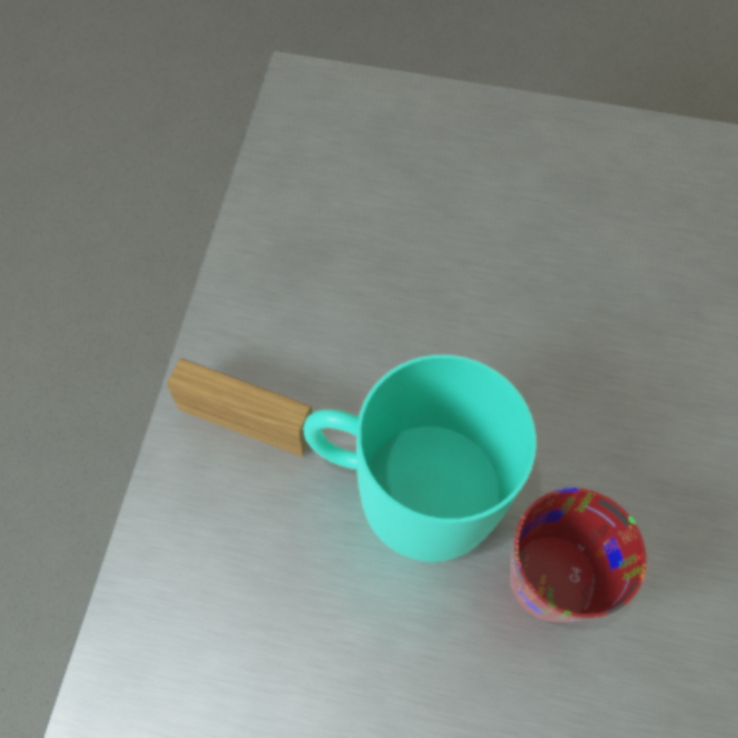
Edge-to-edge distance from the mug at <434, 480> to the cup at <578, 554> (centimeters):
0.8cm
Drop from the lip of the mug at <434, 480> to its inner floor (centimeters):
9.2cm
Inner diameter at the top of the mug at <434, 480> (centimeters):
8.7cm
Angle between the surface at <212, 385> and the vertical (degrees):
90 degrees
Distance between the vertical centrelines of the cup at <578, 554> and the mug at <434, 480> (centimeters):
8.6cm
